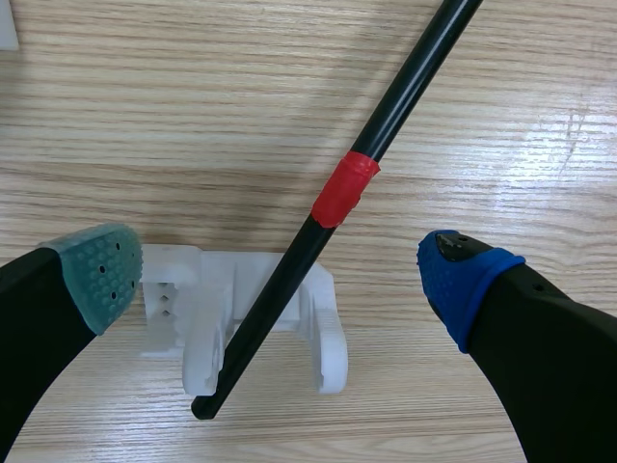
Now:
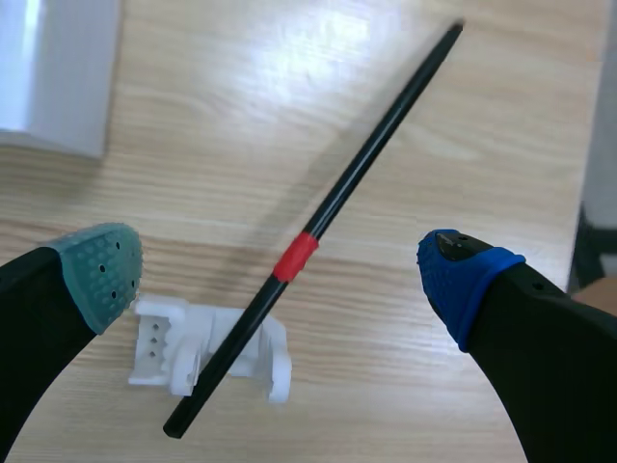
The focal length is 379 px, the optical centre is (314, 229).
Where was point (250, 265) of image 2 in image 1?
[277, 194]
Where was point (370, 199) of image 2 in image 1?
[457, 78]
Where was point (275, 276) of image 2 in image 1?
[315, 220]
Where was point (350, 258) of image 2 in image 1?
[421, 172]
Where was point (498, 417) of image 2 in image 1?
hidden
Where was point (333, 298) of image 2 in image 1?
[395, 229]
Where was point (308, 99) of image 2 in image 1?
out of view
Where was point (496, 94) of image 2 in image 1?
out of view
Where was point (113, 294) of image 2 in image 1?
on the gripper
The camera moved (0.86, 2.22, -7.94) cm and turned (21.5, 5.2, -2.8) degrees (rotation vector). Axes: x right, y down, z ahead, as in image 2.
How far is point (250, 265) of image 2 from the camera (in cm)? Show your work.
In image 1: (277, 194)
Lens distortion: small
With the camera's turn undone = (277, 194) rotated by (-21.5, -5.2, 2.8) degrees = (238, 337)
Parallax in y = 337 - 265 = 72 px
Pixels from centre = 337 - 229 = 108 px
Depth = (focal length * move down - pixels from centre * move ahead) / parallax = (379 * 2.22 - 108 * (-7.94)) / 72 = (841.38 - (-857.52)) / 72 = 1698.9 / 72 = 23.6 cm
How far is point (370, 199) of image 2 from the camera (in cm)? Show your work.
In image 1: (457, 78)
Lens distortion: small
With the camera's turn undone = (457, 78) rotated by (-21.5, -5.2, 2.8) degrees = (414, 235)
Parallax in x = 414 - 370 = 44 px
Pixels from centre = 414 - 314 = 100 px
Depth = (focal length * move right - pixels from centre * move ahead) / parallax = (379 * 0.86 - 100 * (-7.94)) / 44 = (325.94 - (-794)) / 44 = 1119.94 / 44 = 25.5 cm
